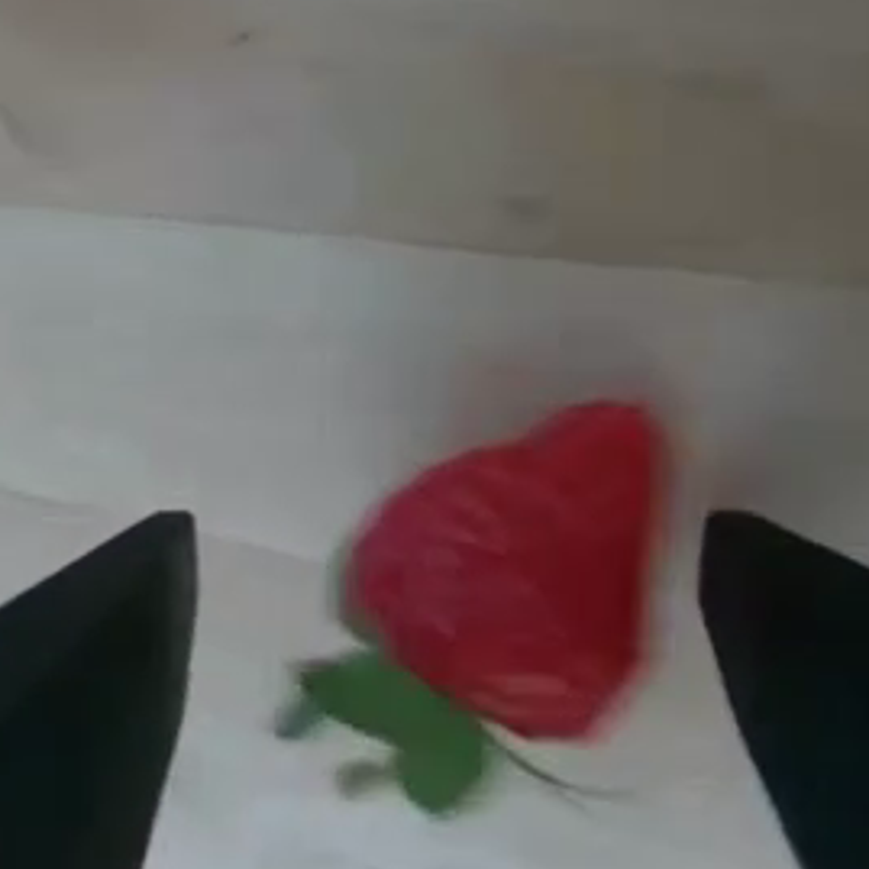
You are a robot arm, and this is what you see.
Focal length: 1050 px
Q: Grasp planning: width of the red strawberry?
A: Around 2.8 cm
